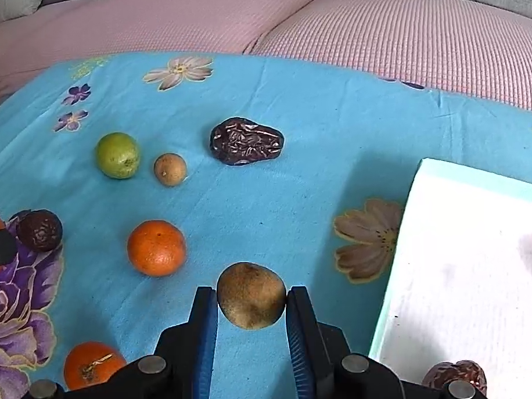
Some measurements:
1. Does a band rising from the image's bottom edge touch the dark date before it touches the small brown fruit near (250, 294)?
no
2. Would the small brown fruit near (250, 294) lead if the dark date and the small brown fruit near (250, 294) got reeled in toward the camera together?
yes
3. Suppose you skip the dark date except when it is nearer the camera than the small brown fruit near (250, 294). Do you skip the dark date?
yes
